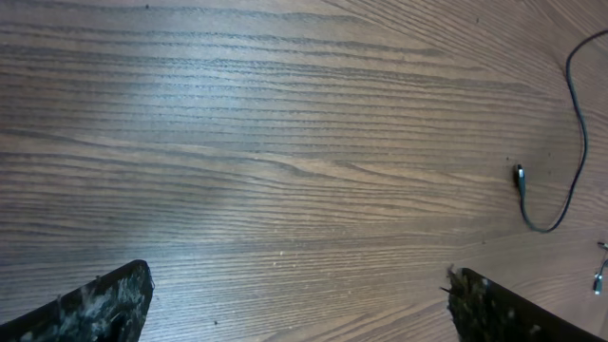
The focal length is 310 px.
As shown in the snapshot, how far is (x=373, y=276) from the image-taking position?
0.326 metres

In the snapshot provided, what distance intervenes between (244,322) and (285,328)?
0.043 meters

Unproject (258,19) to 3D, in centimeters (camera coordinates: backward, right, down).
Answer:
(-21.4, -3.2, -10.6)

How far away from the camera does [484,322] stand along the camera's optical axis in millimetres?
79

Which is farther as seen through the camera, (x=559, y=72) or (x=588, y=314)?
(x=588, y=314)

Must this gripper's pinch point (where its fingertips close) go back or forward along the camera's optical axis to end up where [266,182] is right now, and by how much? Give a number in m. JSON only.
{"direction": "forward", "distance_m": 0.150}

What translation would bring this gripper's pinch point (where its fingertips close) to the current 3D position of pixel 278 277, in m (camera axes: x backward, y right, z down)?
(-0.175, -0.022, 0.059)

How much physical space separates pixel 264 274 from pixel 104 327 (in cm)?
19.3

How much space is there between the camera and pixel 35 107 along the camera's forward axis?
0.556ft

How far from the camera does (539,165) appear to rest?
0.435 metres

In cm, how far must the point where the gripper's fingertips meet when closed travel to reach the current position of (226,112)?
15.4

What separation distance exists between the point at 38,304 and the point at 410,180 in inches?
12.35

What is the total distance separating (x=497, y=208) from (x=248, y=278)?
13.52 inches

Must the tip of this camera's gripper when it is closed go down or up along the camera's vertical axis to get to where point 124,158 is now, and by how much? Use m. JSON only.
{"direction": "up", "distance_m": 0.042}

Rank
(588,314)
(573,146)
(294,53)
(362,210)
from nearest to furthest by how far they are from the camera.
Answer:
1. (294,53)
2. (362,210)
3. (573,146)
4. (588,314)

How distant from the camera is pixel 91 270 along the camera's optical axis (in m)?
0.200

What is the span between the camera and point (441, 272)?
382 millimetres

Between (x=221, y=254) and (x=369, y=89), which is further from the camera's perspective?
(x=369, y=89)

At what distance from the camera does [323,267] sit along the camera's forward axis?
291 mm

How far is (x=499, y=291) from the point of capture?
7.5cm

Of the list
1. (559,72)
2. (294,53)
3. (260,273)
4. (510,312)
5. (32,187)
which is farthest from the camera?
(559,72)

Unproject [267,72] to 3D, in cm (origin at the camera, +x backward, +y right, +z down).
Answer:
(-22.6, -2.7, -7.2)

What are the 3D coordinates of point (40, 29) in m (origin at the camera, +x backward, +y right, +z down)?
(-0.163, -0.141, -0.076)

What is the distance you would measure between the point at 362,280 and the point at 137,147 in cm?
24.4

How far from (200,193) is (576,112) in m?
0.540

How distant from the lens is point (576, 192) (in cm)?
51.1

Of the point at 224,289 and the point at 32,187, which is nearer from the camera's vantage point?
the point at 32,187
